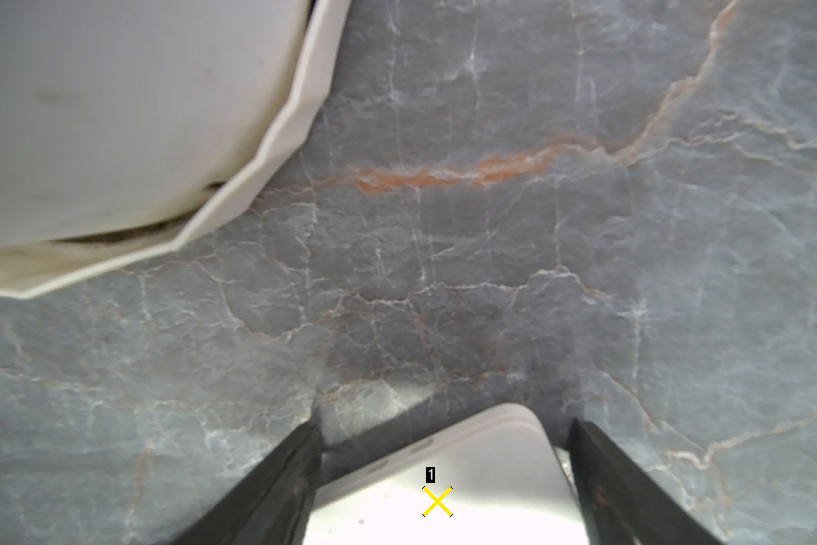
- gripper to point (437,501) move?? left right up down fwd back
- left by 0.0 inches, down by 0.2 inches and back by 0.5 inches
